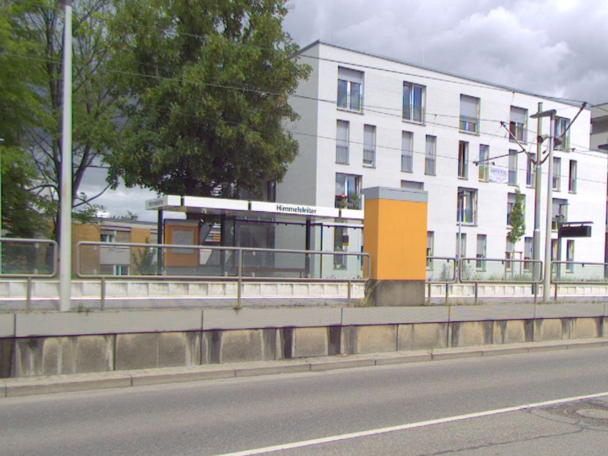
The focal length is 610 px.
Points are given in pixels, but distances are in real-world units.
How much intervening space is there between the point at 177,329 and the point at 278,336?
1618mm

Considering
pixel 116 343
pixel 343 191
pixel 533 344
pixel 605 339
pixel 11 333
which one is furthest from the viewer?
pixel 343 191

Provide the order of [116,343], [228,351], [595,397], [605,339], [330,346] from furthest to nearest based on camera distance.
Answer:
[605,339] > [330,346] > [228,351] > [116,343] > [595,397]

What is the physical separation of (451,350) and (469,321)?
1121 mm

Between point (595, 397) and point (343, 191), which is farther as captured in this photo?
point (343, 191)

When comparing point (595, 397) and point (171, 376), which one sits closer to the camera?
point (595, 397)

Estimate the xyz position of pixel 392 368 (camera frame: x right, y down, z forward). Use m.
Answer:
(1.38, 2.09, 9.31)

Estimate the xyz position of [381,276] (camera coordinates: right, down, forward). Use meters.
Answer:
(1.35, 0.81, 10.58)

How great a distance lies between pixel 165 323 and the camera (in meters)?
8.57

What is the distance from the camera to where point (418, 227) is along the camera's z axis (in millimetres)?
10995

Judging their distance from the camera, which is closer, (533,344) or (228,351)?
(228,351)

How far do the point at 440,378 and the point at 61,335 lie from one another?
5123 mm

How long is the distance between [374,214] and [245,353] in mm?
3267

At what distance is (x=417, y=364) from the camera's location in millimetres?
9588

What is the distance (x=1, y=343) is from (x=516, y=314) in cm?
928

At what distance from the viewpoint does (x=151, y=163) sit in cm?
2275

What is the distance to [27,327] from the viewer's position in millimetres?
7698

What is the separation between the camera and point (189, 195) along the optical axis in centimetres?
1963

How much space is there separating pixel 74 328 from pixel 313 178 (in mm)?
28209

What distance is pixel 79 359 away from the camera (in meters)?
8.00

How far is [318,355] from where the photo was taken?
9.58 metres

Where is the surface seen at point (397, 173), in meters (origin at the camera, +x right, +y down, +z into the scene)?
(5.97, -3.30, 38.81)

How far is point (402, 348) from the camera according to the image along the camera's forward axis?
10.6m
